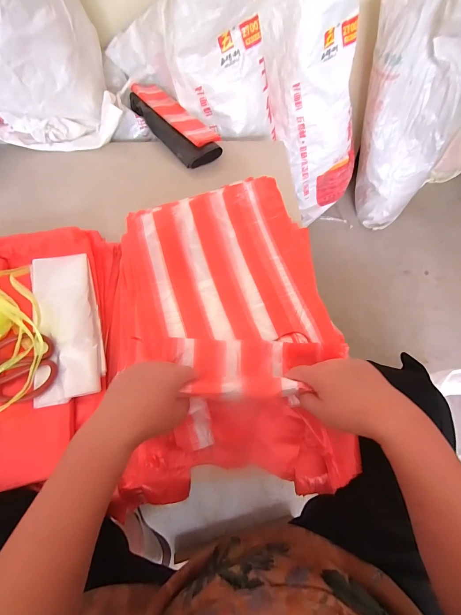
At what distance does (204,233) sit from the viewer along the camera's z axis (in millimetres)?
572

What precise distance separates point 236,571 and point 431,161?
48.68 inches

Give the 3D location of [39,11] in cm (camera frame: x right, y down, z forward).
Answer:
(-36.5, -56.5, 55.1)

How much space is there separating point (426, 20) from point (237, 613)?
1.18 m

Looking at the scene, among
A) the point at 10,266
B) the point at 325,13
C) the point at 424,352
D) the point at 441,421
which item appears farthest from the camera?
the point at 424,352

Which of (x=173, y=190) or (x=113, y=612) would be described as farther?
(x=173, y=190)

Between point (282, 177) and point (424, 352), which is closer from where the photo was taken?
point (282, 177)

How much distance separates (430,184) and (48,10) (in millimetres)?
1432

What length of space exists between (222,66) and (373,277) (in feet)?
2.75

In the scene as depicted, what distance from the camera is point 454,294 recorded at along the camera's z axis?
3.445 ft

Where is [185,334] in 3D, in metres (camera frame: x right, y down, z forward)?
(-0.077, 0.046, 0.489)

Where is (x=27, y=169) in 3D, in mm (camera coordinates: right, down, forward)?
(-495, -335, 701)

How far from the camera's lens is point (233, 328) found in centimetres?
50.0

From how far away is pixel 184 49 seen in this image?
2.178 feet

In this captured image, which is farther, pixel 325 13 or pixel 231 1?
pixel 325 13

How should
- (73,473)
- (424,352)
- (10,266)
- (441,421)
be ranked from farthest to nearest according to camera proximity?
(424,352)
(10,266)
(441,421)
(73,473)

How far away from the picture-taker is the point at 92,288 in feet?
1.75

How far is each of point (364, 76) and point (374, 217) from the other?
0.47 metres

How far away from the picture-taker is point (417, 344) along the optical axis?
0.98 meters

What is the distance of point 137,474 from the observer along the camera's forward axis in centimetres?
42.4

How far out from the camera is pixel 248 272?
555 mm

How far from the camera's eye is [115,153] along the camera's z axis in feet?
2.38

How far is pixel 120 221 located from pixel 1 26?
0.37m
